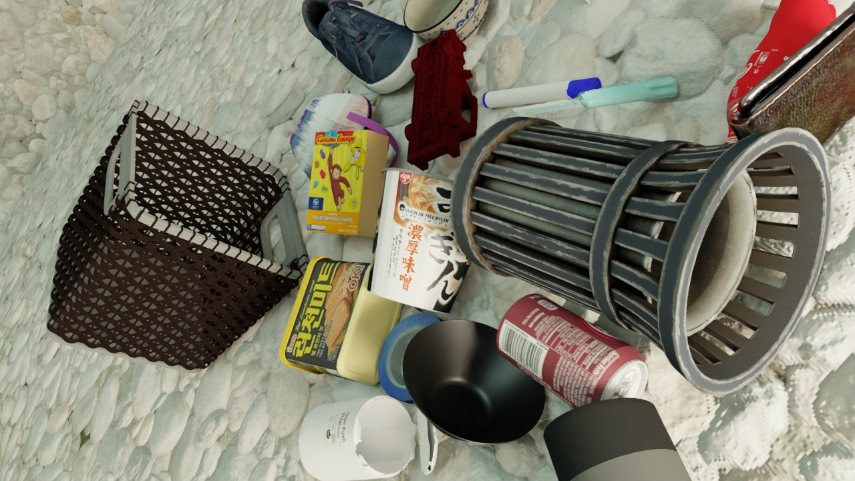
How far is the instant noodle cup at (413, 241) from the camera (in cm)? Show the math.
Edges: (419, 172), (420, 309)
Real size ≈ 13.9 cm
Size in the image = sqrt((420 - 419)^2 + (309 - 172)^2) = 137 px
Focal length ≈ 610 px
Distance = focal length * real size / size in the image = 610 * 13.9 / 137 = 61.9 cm
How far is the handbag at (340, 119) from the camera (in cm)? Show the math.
Edges: (289, 144), (397, 145)
Real size ≈ 14.8 cm
Size in the image = sqrt((397 - 289)^2 + (145 - 144)^2) = 108 px
Distance = focal length * real size / size in the image = 610 * 14.8 / 108 = 83.6 cm
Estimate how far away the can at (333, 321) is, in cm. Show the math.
Edges: (360, 262), (322, 374)
Real size ≈ 13.2 cm
Size in the image = sqrt((360 - 322)^2 + (374 - 262)^2) = 118 px
Distance = focal length * real size / size in the image = 610 * 13.2 / 118 = 68.2 cm
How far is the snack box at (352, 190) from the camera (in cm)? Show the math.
Edges: (347, 130), (347, 235)
Real size ≈ 13.1 cm
Size in the image = 235 - 130 = 105 px
Distance = focal length * real size / size in the image = 610 * 13.1 / 105 = 76.1 cm
